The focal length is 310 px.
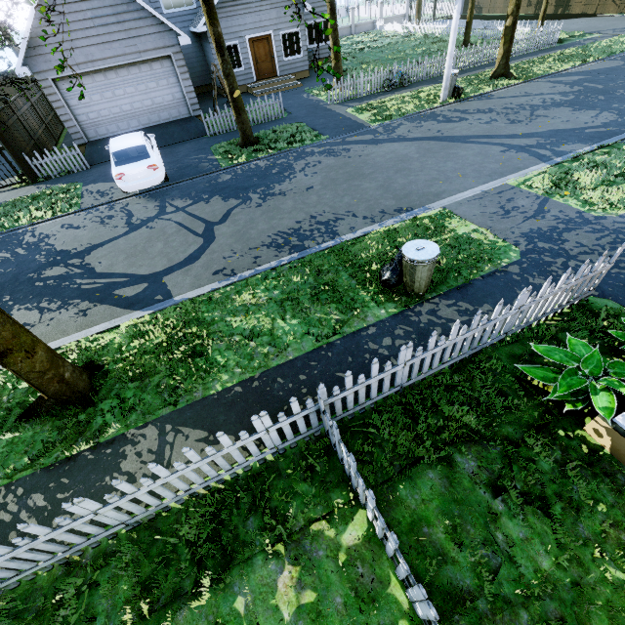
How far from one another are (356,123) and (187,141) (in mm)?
8032

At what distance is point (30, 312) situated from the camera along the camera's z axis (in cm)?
753

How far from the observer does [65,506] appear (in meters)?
3.14

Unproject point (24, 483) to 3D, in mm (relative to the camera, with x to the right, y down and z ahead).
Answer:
(-4188, 2496, 4551)

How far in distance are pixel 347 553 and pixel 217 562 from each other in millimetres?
1506

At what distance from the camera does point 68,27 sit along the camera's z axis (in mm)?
12375

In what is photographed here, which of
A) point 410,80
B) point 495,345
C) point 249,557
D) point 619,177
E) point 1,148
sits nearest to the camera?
point 249,557

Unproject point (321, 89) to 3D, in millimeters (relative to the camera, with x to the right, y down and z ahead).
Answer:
(545, -13099, 18344)

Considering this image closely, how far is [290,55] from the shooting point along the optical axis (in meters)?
20.1

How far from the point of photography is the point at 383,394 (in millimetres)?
4566

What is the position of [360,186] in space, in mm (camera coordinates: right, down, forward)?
(1542, -4034, 9969)

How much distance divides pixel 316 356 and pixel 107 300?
216 inches

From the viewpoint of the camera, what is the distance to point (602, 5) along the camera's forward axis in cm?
2558

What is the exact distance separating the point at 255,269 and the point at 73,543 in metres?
5.70

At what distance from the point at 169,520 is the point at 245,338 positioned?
299cm

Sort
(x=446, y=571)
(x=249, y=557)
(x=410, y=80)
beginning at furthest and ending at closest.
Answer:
(x=410, y=80) → (x=249, y=557) → (x=446, y=571)

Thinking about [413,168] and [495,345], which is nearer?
[495,345]

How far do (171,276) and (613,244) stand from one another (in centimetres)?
994

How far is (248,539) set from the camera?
147 inches

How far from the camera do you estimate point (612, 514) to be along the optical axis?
3439 millimetres

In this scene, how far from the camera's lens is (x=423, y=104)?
1470 cm

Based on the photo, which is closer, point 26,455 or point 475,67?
point 26,455

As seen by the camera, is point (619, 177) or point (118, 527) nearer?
point (118, 527)
